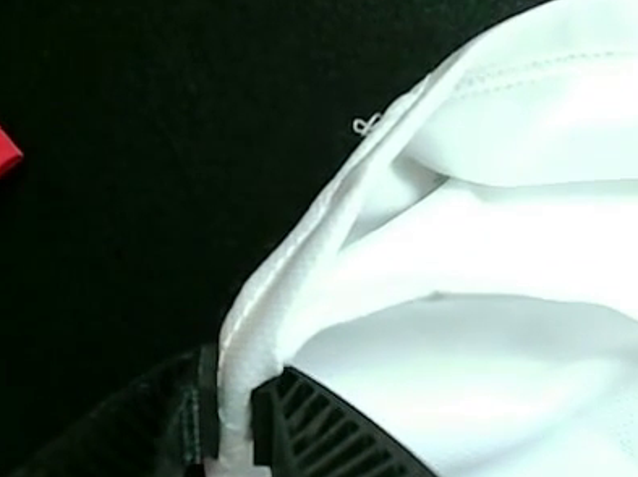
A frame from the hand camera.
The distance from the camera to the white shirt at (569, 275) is 17 centimeters.
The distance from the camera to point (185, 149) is 19 centimeters.
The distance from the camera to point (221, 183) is 19 centimeters.
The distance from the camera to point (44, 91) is 20 centimeters.
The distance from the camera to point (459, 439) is 16 centimeters.
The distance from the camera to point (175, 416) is 11 centimeters.
